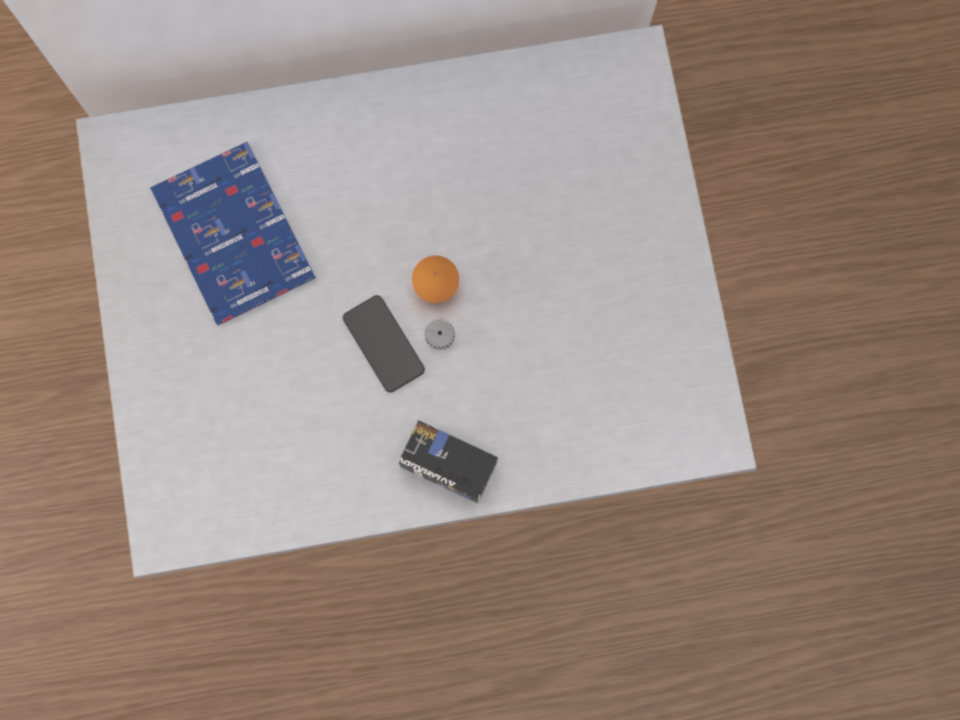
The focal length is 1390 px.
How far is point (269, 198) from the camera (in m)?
2.185
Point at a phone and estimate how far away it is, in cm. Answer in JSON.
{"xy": [383, 343], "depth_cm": 214.5}
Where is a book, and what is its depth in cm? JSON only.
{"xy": [232, 233], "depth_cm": 217.4}
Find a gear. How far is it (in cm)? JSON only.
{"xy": [439, 339], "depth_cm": 213.4}
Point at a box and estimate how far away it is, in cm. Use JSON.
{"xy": [448, 461], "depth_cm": 204.7}
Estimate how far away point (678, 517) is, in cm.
303.6
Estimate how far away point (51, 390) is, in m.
3.079
